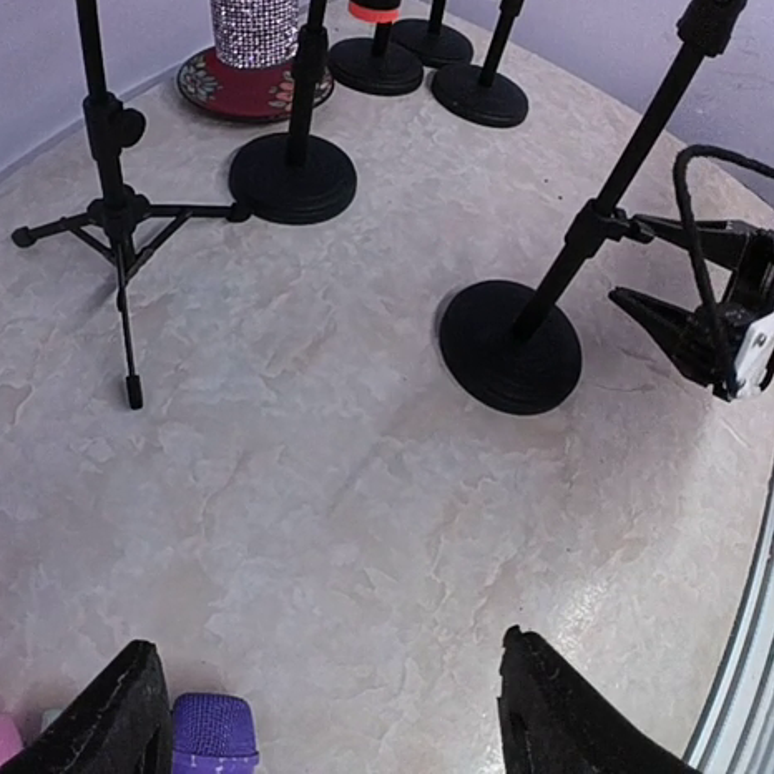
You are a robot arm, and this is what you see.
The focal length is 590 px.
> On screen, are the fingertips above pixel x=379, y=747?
Yes.
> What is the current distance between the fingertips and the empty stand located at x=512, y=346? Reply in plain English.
Distance from the claw tips to the empty stand located at x=512, y=346 is estimated at 0.347 metres.
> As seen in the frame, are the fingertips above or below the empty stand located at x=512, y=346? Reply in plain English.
The fingertips appear below the empty stand located at x=512, y=346 in the frame.
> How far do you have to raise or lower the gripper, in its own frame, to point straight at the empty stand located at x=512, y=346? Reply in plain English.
The up/down offset of the empty stand located at x=512, y=346 from the tool axis, in the tool frame, is 0.072 metres down.
